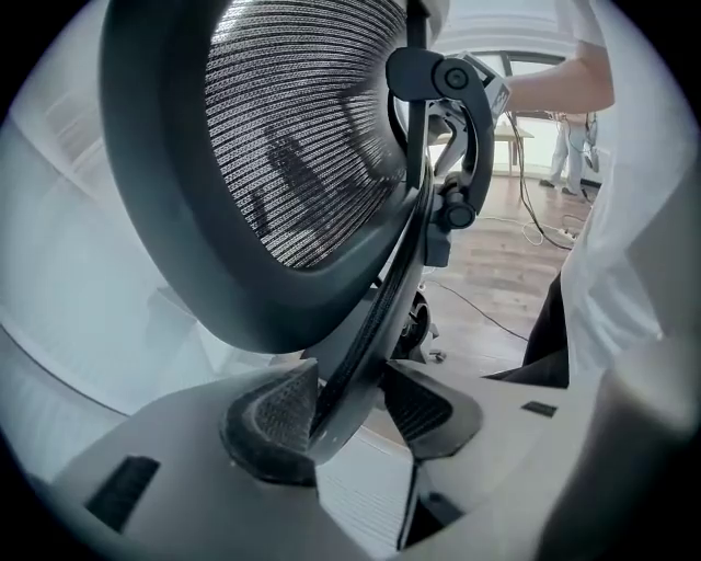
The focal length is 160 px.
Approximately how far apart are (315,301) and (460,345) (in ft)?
3.71

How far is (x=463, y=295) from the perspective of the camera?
1070mm

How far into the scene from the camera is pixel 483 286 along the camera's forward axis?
104.2 cm

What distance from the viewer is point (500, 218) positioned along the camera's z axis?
133.9 centimetres

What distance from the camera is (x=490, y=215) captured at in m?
1.41

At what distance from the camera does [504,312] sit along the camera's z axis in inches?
34.28

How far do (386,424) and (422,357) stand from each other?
80.2cm

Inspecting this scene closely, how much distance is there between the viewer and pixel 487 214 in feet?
4.71

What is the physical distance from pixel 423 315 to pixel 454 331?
0.81 meters

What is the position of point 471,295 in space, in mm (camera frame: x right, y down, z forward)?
(873, 115, 1046)

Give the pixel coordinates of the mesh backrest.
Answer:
[297, 142]

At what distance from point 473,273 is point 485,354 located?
63.2 cm

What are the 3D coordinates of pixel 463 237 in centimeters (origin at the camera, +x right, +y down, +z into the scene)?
(108.2, -40.8, 138.8)

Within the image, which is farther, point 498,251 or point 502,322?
point 498,251

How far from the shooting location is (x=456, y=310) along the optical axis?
1.03 metres

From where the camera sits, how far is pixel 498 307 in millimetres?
909

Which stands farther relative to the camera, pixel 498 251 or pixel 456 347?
pixel 498 251
